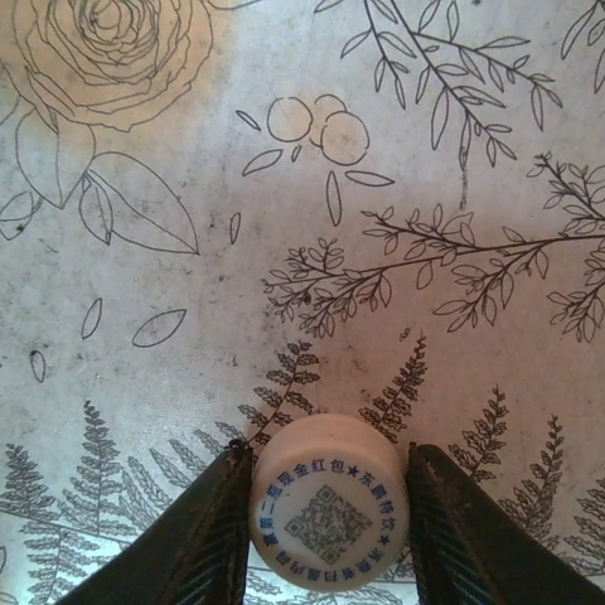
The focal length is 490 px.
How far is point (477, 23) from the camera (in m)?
0.084
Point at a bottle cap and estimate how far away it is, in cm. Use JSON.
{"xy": [327, 516], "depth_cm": 8.7}
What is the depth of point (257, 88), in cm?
8.7
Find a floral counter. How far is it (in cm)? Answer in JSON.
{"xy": [482, 153], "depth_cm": 8.7}
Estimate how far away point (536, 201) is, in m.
0.088
